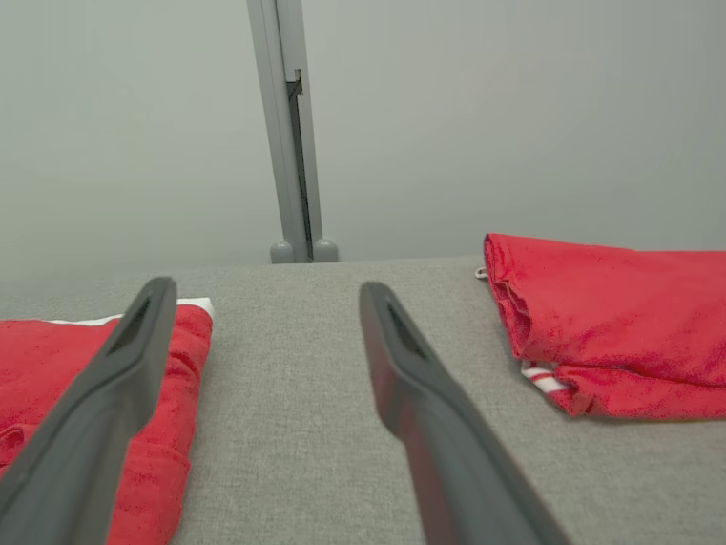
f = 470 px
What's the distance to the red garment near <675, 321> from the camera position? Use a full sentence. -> In camera coordinates, the red garment near <675, 321> has a depth of 317 millimetres.
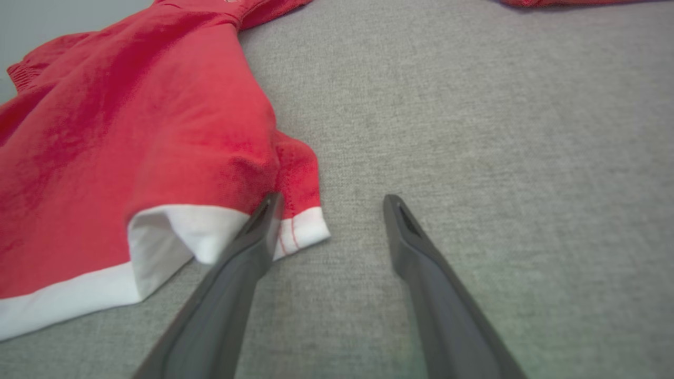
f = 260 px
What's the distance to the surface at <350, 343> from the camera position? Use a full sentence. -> In camera coordinates, the surface at <350, 343> has a depth of 79 millimetres.
